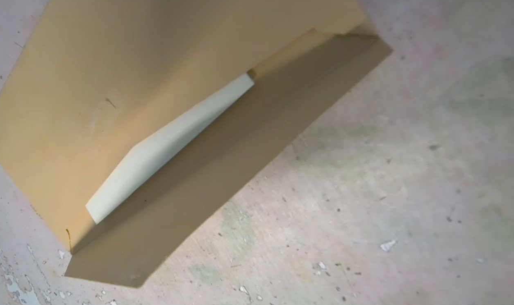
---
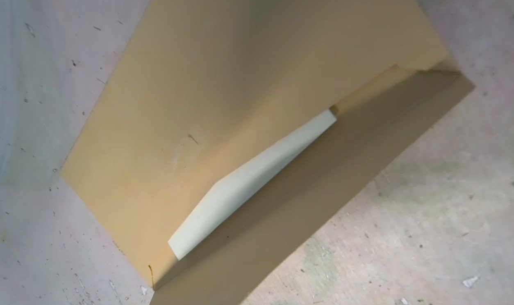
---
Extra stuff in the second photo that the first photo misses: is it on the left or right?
left
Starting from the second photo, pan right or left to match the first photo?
right
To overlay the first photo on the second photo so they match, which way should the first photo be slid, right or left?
right
